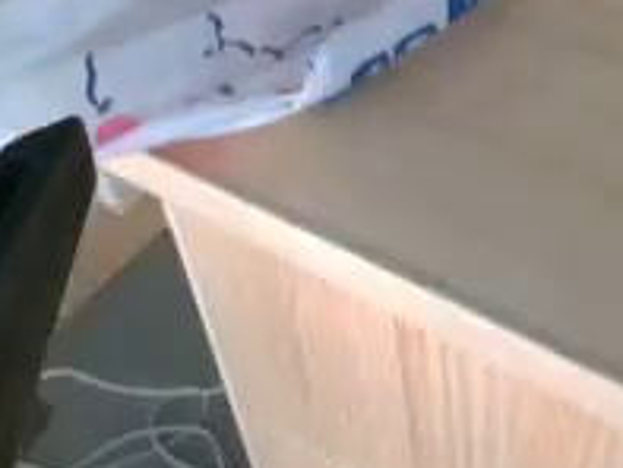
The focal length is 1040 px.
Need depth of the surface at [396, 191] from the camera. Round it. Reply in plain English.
Roughly 28 cm from the viewpoint.
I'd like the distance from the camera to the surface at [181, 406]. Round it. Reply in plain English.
I'd estimate 130 cm.
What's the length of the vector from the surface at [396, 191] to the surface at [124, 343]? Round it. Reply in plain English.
Straight line: 113 cm.
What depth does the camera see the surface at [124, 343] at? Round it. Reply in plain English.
Close to 136 cm.
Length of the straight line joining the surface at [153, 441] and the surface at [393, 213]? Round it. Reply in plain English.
Around 106 cm.
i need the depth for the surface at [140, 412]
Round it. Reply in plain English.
Looks like 131 cm.
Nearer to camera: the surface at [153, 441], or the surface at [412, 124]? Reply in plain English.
The closer one is the surface at [412, 124].
